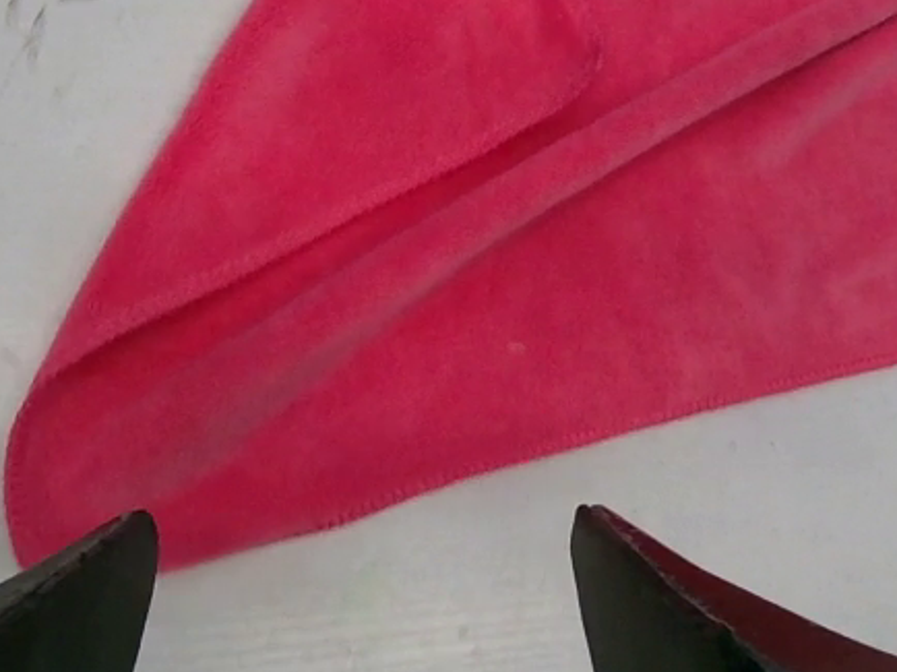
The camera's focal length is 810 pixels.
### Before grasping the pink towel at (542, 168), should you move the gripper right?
yes

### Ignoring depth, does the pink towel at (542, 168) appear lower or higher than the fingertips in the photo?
higher

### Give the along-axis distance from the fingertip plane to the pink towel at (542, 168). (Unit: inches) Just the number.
5.8

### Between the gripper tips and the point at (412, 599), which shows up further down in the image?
the point at (412, 599)

